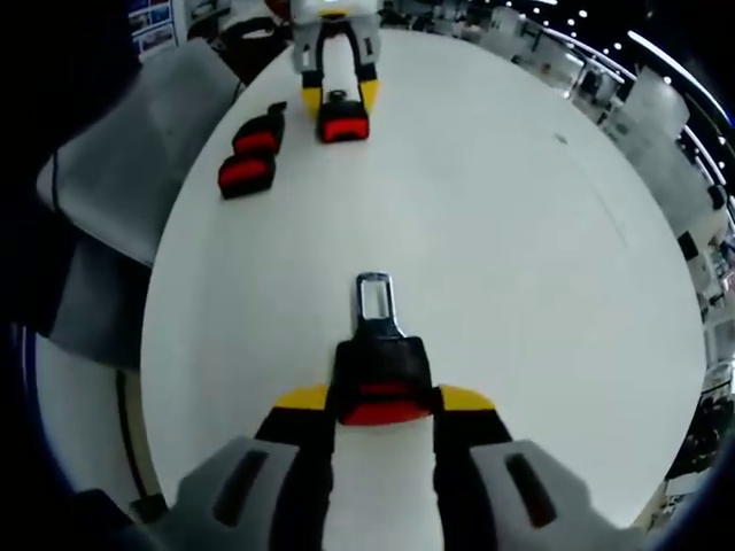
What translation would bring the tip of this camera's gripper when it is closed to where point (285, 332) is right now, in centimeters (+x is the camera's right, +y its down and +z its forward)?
(-6.3, -2.8, 2.3)

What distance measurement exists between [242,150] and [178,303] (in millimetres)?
158

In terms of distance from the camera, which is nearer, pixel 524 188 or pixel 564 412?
pixel 564 412

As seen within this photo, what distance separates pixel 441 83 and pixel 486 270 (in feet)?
1.424

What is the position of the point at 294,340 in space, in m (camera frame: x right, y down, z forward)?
(-0.053, 0.038, 0.147)

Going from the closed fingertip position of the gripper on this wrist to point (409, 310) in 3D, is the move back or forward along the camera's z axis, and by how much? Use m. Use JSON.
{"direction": "forward", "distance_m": 0.035}

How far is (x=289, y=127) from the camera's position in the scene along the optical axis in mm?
245

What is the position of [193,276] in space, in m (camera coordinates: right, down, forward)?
(-0.150, -0.004, 0.158)

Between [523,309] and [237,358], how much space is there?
0.700ft

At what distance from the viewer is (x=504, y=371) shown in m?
0.146

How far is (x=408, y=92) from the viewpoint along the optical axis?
311 millimetres

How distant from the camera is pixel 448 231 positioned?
0.623 ft

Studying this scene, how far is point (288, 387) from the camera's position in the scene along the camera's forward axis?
0.134m

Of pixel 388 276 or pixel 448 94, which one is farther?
pixel 448 94

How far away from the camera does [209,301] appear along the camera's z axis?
151 mm

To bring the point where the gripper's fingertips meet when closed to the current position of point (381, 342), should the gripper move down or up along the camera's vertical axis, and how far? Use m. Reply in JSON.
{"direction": "up", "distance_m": 0.028}

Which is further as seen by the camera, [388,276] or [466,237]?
[466,237]

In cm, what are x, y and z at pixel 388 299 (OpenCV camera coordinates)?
(0.8, 1.2, 15.7)

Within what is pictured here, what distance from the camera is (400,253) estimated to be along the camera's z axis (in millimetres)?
178

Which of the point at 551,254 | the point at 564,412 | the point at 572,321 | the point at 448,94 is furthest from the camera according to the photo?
the point at 448,94

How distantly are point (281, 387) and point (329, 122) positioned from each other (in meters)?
0.235

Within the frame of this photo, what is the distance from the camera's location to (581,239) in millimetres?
207

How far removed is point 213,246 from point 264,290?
0.071 m

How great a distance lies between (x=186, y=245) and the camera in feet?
0.556

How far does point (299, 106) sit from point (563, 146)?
1.572ft

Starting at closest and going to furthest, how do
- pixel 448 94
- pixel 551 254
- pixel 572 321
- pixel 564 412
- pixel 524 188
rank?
pixel 564 412 < pixel 572 321 < pixel 551 254 < pixel 524 188 < pixel 448 94

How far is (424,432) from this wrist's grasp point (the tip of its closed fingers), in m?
0.042
